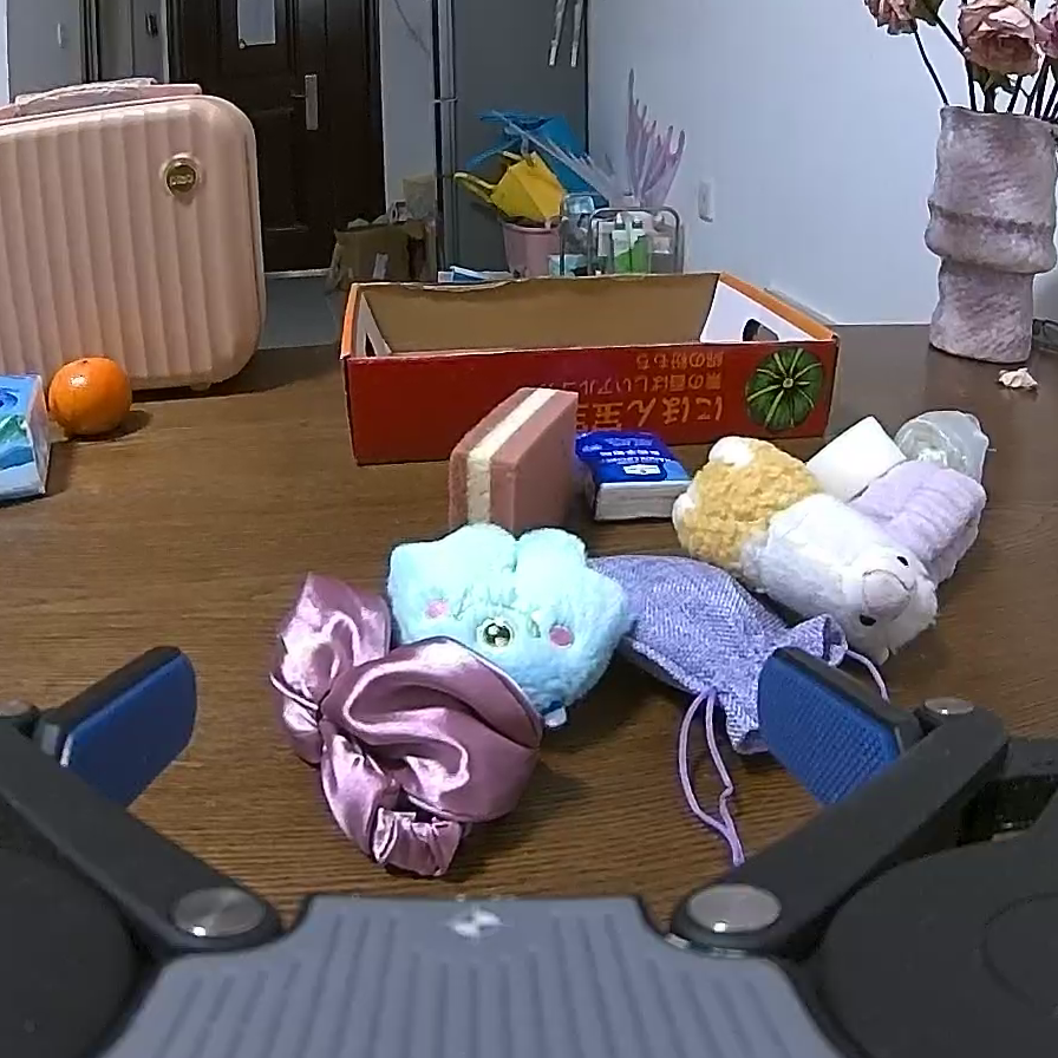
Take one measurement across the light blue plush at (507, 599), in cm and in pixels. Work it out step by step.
True size ~ 9.0 cm
Endpoints: (401, 545), (612, 653)
Size in pixels = sqrt((612 - 401)**2 + (653 - 545)**2) = 237 px
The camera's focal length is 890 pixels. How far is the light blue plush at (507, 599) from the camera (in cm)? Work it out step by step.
Distance from the camera = focal length * true size / size in pixels = 890 * 9.0 / 237 = 33.8 cm
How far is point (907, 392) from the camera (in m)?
0.673
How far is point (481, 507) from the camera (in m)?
0.397
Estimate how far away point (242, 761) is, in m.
0.304
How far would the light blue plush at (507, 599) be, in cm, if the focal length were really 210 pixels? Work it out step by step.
Distance from the camera = focal length * true size / size in pixels = 210 * 9.0 / 237 = 8.0 cm
